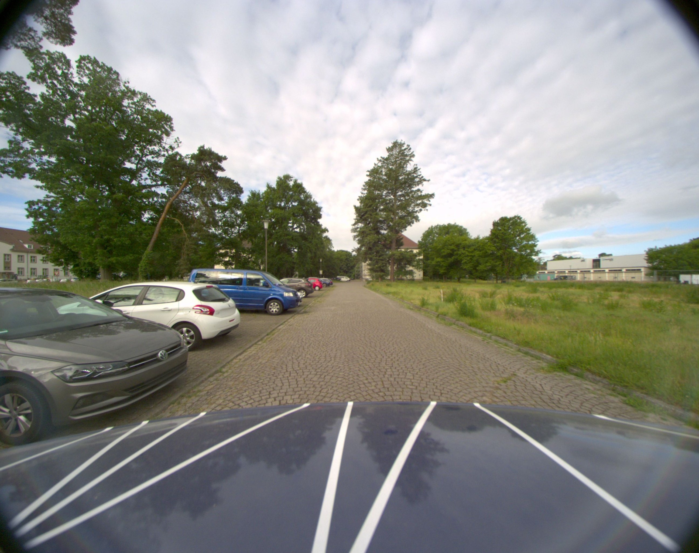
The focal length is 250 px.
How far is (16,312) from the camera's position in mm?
3056

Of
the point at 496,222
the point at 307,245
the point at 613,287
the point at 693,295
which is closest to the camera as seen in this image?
the point at 693,295

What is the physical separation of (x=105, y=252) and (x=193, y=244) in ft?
30.6

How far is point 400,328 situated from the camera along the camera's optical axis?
27.7 ft

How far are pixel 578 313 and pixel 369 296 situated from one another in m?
14.7

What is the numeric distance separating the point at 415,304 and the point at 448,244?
146ft

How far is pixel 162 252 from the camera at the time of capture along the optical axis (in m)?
33.5

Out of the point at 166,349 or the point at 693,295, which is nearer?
the point at 166,349

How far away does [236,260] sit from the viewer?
44987mm

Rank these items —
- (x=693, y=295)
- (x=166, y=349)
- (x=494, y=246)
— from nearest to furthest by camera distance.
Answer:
(x=166, y=349), (x=693, y=295), (x=494, y=246)

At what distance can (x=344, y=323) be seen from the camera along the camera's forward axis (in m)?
8.71

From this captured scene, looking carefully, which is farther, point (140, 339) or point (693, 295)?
point (693, 295)

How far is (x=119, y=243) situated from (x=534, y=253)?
55684 mm

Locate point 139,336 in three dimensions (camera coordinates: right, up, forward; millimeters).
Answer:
(-3100, -831, 3590)

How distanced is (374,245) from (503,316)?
44080 millimetres

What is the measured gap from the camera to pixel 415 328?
848 cm

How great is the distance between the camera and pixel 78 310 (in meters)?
3.66

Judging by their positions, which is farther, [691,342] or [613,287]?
[613,287]

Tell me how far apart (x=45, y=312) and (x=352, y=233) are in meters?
54.0

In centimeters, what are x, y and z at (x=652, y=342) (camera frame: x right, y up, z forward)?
(767, -160, 625)

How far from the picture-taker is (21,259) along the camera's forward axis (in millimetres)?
72494

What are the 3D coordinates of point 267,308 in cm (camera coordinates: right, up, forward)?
(-353, -123, 1038)

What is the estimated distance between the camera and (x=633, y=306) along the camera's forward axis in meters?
13.2
